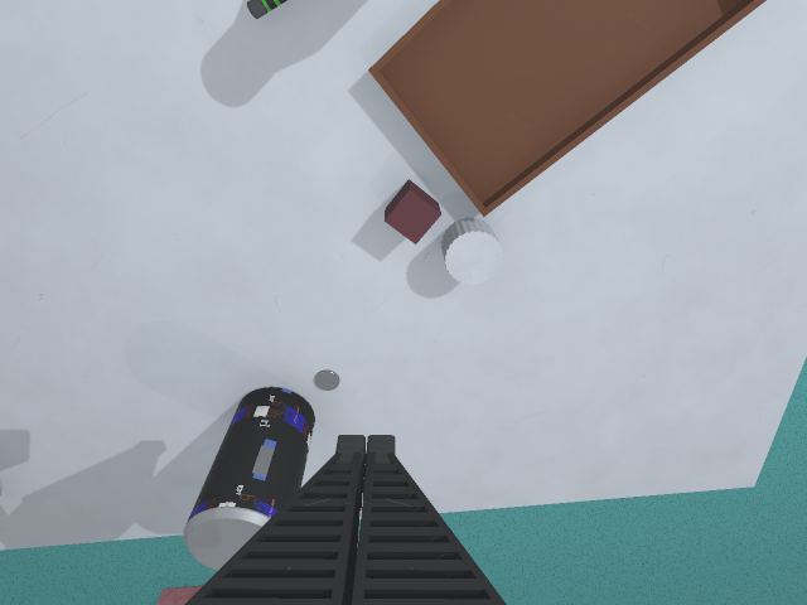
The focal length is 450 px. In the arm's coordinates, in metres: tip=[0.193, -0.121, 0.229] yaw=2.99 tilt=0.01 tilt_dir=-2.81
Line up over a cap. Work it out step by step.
Cap: at (472, 251)
Spot straight below the gripper: (381, 234)
Gap right in the picture ≈ 0.059 m
Gap up in the picture ≈ -0.002 m
Picture right, in the arm's axes = (cos(yaw), sin(yaw)) = (cos(2.99), sin(2.99)) = (-0.989, 0.151)
Picture up, in the arm's axes = (-sin(yaw), cos(yaw)) = (-0.151, -0.989)
Move = gap right × picture right + gap up × picture up = 0.059 × (-0.989, 0.151) + (-0.002) × (-0.151, -0.989) = (-0.058, 0.011) m
New position = tip + move = (0.193, -0.121) + (-0.058, 0.011) = (0.135, -0.110) m
Length of the move = √((-0.058)² + 0.011²) = 0.059 m
Lined up to begin with (within 0.02 m)? 0.059 ≥ 0.02, so no
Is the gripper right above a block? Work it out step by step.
Block: at (412, 212)
Spot straight below the gripper: (381, 234)
Gap right in the picture ≈ 0.021 m
Gap up in the picture ≈ 0.023 m
Picture right, in the arm's axes = (cos(yaw), sin(yaw)) = (cos(2.99), sin(2.99)) = (-0.989, 0.151)
Picture up, in the arm's axes = (-sin(yaw), cos(yaw)) = (-0.151, -0.989)
Move = gap right × picture right + gap up × picture up = 0.021 × (-0.989, 0.151) + 0.023 × (-0.151, -0.989) = (-0.024, -0.020) m
New position = tip + move = (0.193, -0.121) + (-0.024, -0.020) = (0.169, -0.141) m
Length of the move = √((-0.024)² + (-0.020)²) = 0.031 m
Lined up (within 0.02 m)? 0.031 ≥ 0.02, so no
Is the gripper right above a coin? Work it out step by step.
Coin: at (327, 380)
Spot straight below the gripper: (381, 234)
Gap right in the picture ≈ -0.046 m
Gap up in the picture ≈ -0.127 m
Picture right, in the arm's axes = (cos(yaw), sin(yaw)) = (cos(2.99), sin(2.99)) = (-0.989, 0.151)
Picture up, in the arm's axes = (-sin(yaw), cos(yaw)) = (-0.151, -0.989)
Move = gap right × picture right + gap up × picture up = -0.046 × (-0.989, 0.151) + (-0.127) × (-0.151, -0.989) = (0.065, 0.119) m
New position = tip + move = (0.193, -0.121) + (0.065, 0.119) = (0.258, -0.002) m
Length of the move = √(0.065² + 0.119²) = 0.136 m
Lined up (within 0.02 m)? 0.136 ≥ 0.02, so no
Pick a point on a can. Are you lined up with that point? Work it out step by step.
Can: at (251, 473)
Spot straight below the gripper: (381, 234)
Gap right in the picture ≈ -0.085 m
Gap up in the picture ≈ -0.133 m
Picture right, in the arm's axes = (cos(yaw), sin(yaw)) = (cos(2.99), sin(2.99)) = (-0.989, 0.151)
Picture up, in the arm's axes = (-sin(yaw), cos(yaw)) = (-0.151, -0.989)
Move = gap right × picture right + gap up × picture up = -0.085 × (-0.989, 0.151) + (-0.133) × (-0.151, -0.989) = (0.104, 0.119) m
New position = tip + move = (0.193, -0.121) + (0.104, 0.119) = (0.297, -0.002) m
Length of the move = √(0.104² + 0.119²) = 0.158 m
Lined up (within 0.02 m)? 0.158 ≥ 0.02, so no
